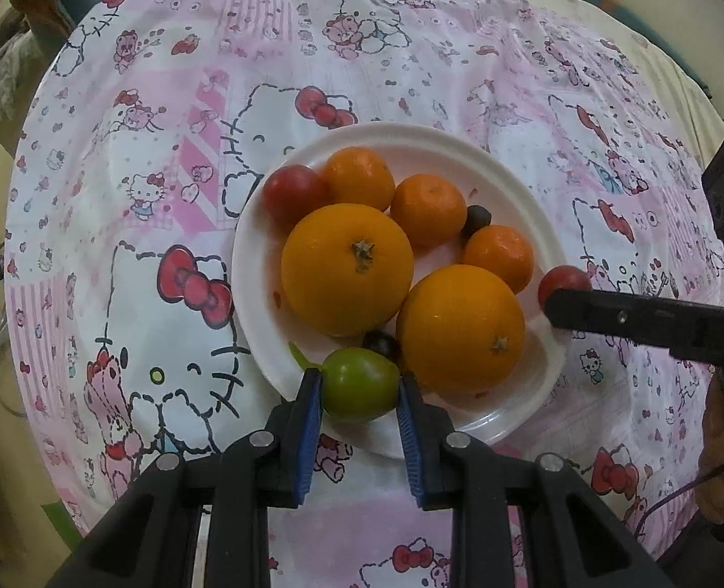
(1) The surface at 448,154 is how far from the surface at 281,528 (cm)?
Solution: 24.1 centimeters
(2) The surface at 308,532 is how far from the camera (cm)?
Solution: 12.0 centimeters
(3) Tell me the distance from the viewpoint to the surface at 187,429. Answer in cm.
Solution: 11.8 centimeters
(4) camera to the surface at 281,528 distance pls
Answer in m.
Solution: 0.117 meters
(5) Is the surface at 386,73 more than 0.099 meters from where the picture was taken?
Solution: Yep
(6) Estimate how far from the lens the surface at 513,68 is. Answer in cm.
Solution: 27.6 centimeters
